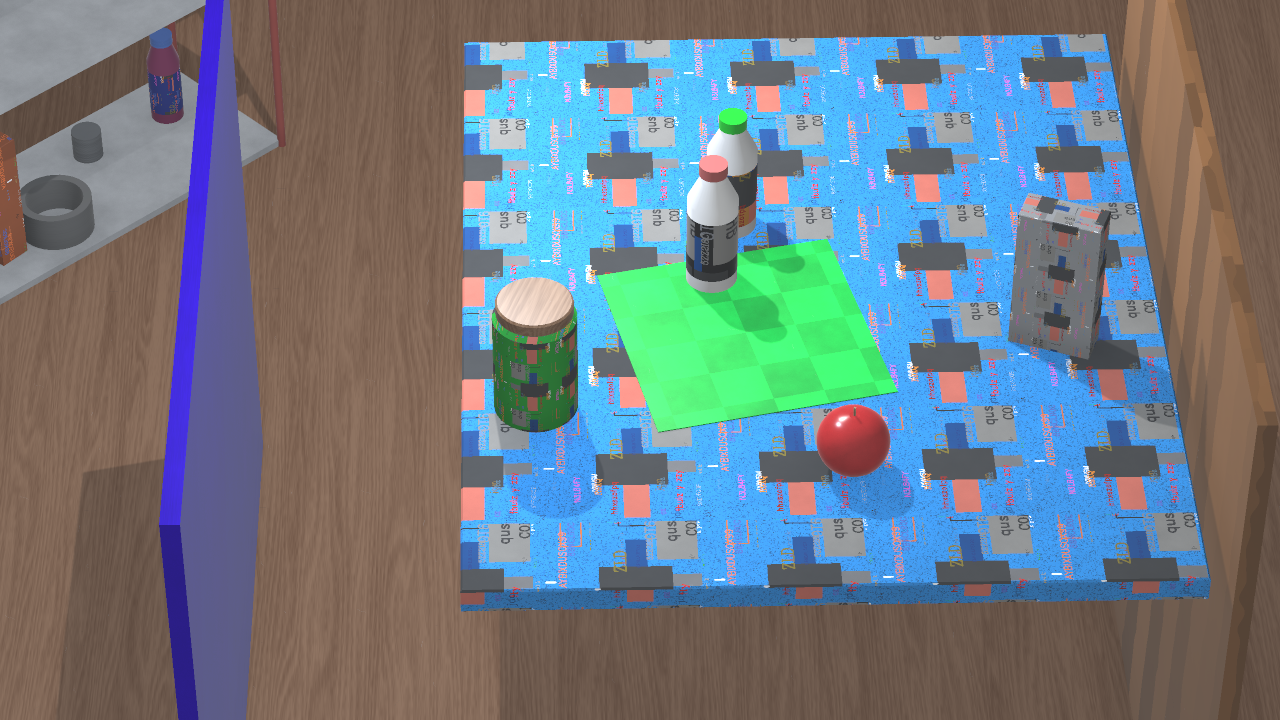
> Could you tell me how far apart the bottle at pixel [712, 228] and the jar at pixel [535, 355] really are, in feet?
1 foot
> Can you tell how far the jar at pixel [535, 355] is from the camera, in feet?
13 feet
> quick q: the box at pixel [1058, 275] under 21 feet from the cam?
yes
> distance camera pixel [562, 374]
(in feet)
14 feet
> What's the camera's distance to pixel [153, 49], in feet?
18 feet
> Which is nearer to the camera, would you say: pixel [456, 316] or pixel [500, 409]?
pixel [500, 409]
> Next: depth of pixel [408, 403] minus depth of pixel [492, 318]. (in feet)
3 feet
